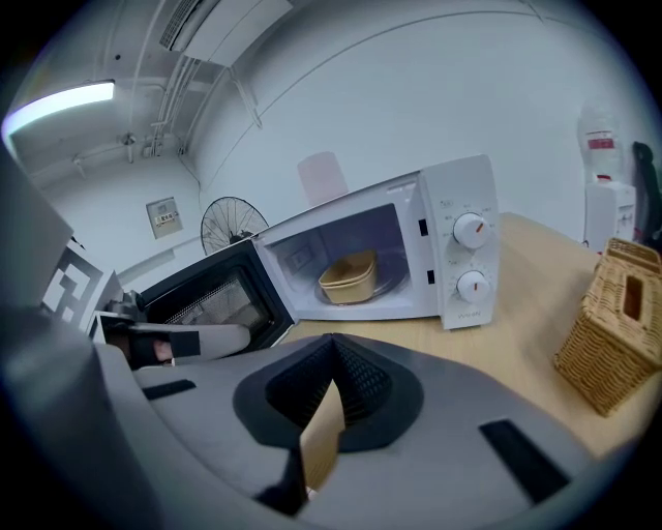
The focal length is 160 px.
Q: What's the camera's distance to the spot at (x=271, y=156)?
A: 129.1 cm
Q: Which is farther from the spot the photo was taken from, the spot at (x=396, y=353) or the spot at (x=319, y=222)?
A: the spot at (x=319, y=222)
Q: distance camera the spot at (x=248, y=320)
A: 32.3 cm
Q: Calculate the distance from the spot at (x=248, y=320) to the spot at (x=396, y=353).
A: 34.8 cm
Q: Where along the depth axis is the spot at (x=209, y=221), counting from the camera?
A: 117.3 cm
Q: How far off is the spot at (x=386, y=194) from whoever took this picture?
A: 20.2 cm
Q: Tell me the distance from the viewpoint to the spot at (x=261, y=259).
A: 35.0 cm
